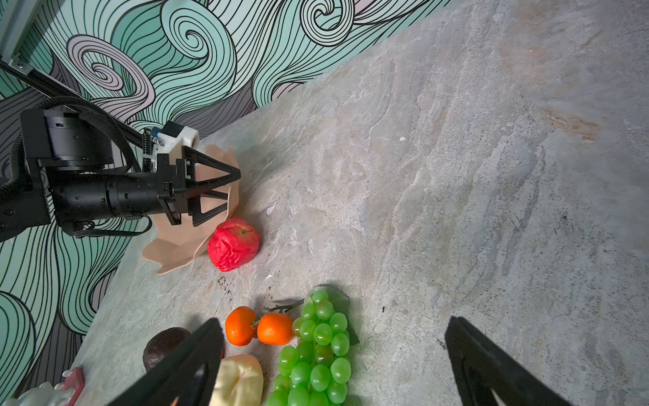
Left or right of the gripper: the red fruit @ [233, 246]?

left

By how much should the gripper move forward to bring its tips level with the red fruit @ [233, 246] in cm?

20.5 centimeters

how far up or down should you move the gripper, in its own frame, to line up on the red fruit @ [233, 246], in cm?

11.6 centimeters down

